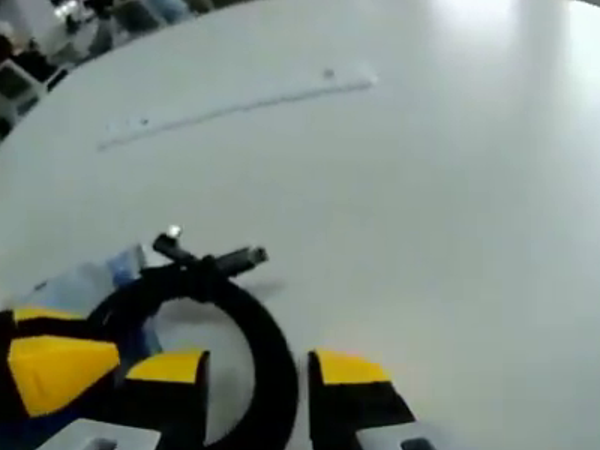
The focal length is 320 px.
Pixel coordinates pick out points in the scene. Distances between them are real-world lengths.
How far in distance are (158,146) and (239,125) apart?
79 millimetres

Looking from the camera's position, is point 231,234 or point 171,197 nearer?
point 231,234

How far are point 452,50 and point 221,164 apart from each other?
290 mm

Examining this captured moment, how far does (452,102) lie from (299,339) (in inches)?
8.52

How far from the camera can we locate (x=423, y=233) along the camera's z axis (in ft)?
0.520

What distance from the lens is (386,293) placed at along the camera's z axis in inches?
5.59

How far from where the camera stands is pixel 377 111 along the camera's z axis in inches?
9.22

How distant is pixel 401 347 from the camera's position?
0.124m

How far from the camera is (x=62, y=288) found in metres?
0.158

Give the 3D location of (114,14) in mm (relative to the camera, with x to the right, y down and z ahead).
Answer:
(-1263, -1514, 1606)

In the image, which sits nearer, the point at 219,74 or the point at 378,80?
the point at 378,80

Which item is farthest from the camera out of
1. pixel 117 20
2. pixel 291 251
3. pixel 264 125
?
pixel 117 20

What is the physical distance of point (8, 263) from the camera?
201 mm

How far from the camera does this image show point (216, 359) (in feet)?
0.437

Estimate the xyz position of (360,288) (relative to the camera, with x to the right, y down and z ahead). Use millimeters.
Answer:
(29, 30, 146)

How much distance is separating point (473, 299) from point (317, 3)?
1.984ft

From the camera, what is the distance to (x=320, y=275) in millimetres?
154

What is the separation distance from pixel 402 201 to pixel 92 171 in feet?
0.918

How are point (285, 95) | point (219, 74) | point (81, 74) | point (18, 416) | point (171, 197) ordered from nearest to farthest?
point (18, 416)
point (171, 197)
point (285, 95)
point (219, 74)
point (81, 74)

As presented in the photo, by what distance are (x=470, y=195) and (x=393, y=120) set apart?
0.087 m

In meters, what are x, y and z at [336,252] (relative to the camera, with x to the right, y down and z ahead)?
(0.019, 0.014, 0.161)

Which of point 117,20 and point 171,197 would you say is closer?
point 171,197

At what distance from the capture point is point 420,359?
0.392 feet
